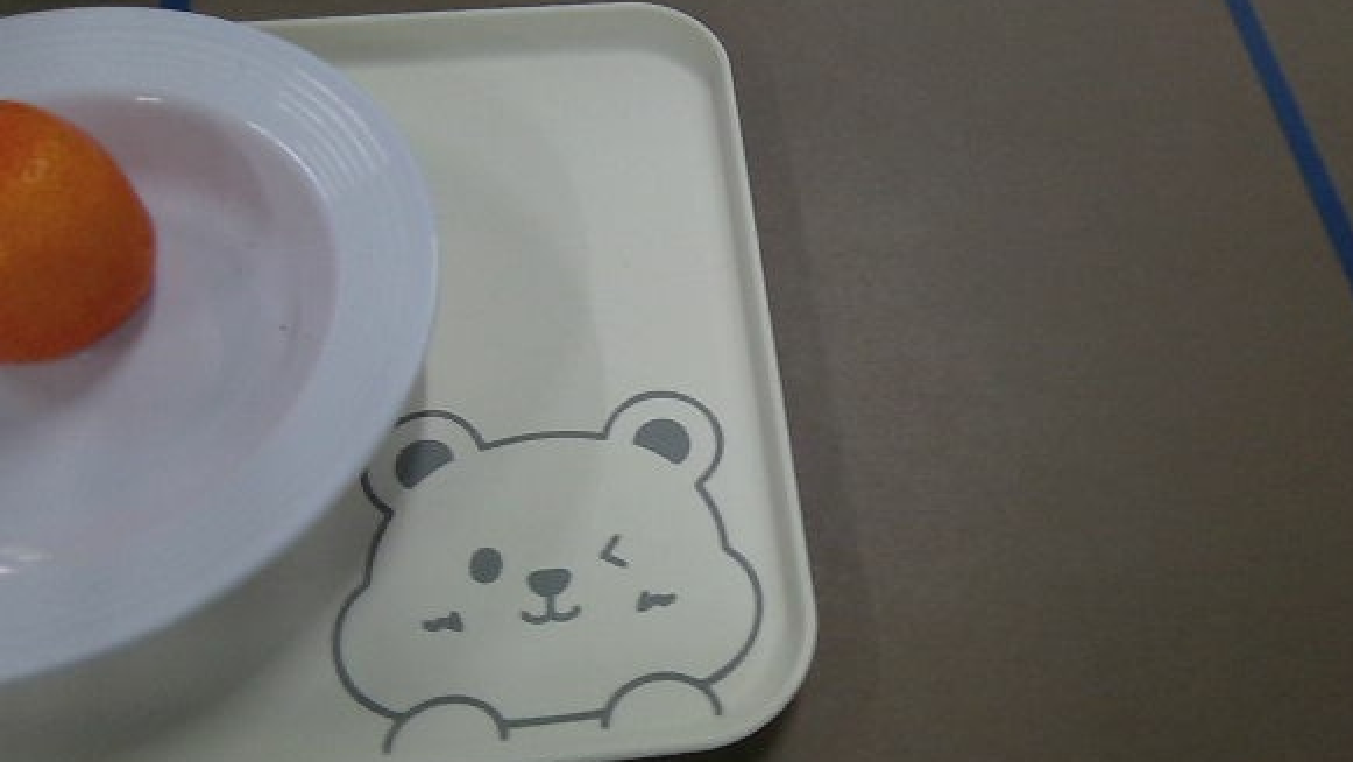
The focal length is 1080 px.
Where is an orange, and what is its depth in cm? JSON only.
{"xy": [75, 222], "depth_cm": 28.4}
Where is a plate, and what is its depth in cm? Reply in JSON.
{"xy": [173, 450], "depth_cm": 29.1}
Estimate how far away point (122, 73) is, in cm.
31.4
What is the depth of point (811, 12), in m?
0.385
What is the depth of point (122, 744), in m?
0.267
